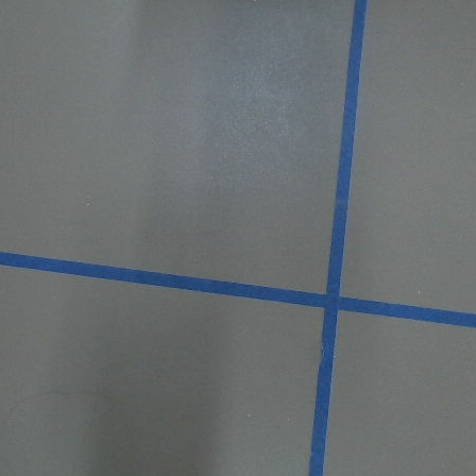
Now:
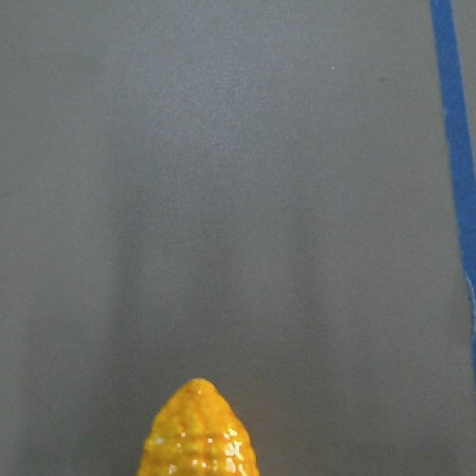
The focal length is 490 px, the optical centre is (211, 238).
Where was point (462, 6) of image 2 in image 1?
[340, 374]
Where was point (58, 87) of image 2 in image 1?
[84, 416]
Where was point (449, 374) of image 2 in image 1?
out of view
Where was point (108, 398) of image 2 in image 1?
out of view
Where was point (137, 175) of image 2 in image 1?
out of view
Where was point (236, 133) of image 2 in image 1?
[184, 457]
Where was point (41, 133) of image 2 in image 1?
[72, 447]
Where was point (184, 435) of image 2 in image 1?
out of view
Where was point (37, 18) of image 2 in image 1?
[73, 363]
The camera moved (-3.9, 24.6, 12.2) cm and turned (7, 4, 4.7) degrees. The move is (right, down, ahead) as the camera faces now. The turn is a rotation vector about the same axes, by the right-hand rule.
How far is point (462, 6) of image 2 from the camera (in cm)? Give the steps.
In image 1: (340, 374)
Lens distortion: small
Corrected for the turn = (340, 374) rotated by (-7, -4, -4.7) degrees = (322, 428)
Shift in y = 428 - 6 = 422 px
Pixels from centre = 428 - 238 = 190 px
Depth = (focal length · move down - pixels from centre · move ahead) / shift = (490 · 24.6 - 190 · 12.2) / 422 = (12054 - 2318) / 422 = 9736 / 422 = 23.1 cm
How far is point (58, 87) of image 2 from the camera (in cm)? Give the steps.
In image 1: (84, 416)
Lens distortion: small
Corrected for the turn = (84, 416) rotated by (-7, -4, -4.7) degrees = (57, 504)
Shift in y = 504 - 87 = 417 px
Pixels from centre = 504 - 238 = 266 px
Depth = (focal length · move down - pixels from centre · move ahead) / shift = (490 · 24.6 - 266 · 12.2) / 417 = (12054 - 3245.2) / 417 = 8808.8 / 417 = 21.1 cm
